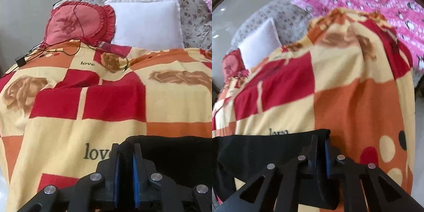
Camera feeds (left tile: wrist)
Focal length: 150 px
Query: From this vantage point, how far off is the plug at (x=20, y=61)?
[A] 36.5 cm
[B] 57.3 cm
Result: [B]
Query: Please determine how far apart the red frilled cushion at (x=80, y=24) and the white pillow at (x=147, y=24) are.
[A] 33.6 cm
[B] 57.2 cm
Result: [A]
Query: Less than 80 cm from the camera: is that where the white pillow at (x=147, y=24) is?
[A] No
[B] Yes
Result: [B]
Query: Find the distance between the red frilled cushion at (x=80, y=24) and the camera.
[A] 141.4 cm
[B] 67.0 cm
Result: [B]
Query: Tell me which of the surface at (x=126, y=21) and the surface at (x=63, y=70) is more distant from the lens.
[A] the surface at (x=126, y=21)
[B] the surface at (x=63, y=70)
Result: [A]
